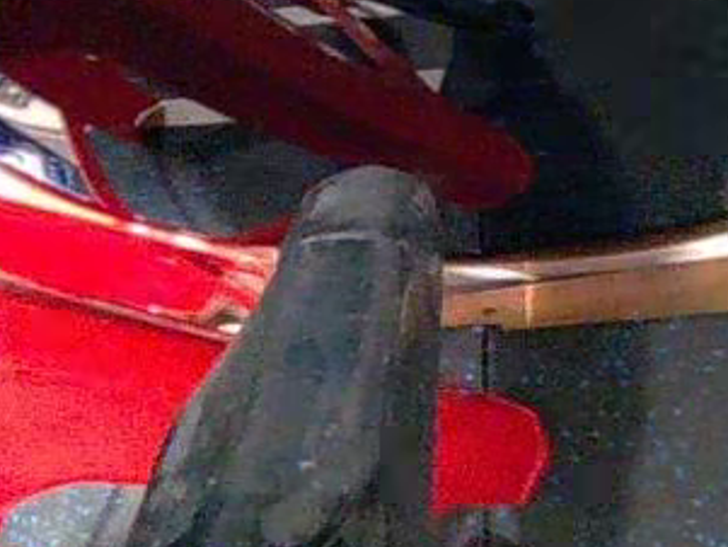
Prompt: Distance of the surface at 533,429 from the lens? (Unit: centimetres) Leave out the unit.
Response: 66.9

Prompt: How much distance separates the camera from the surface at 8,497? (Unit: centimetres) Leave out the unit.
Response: 37.1

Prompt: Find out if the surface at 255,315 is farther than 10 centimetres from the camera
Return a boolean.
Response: false

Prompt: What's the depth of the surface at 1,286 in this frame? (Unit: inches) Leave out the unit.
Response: 14.8

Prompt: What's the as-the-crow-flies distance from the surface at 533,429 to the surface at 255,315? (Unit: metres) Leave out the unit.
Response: 0.618

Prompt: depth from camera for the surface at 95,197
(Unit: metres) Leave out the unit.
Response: 0.619

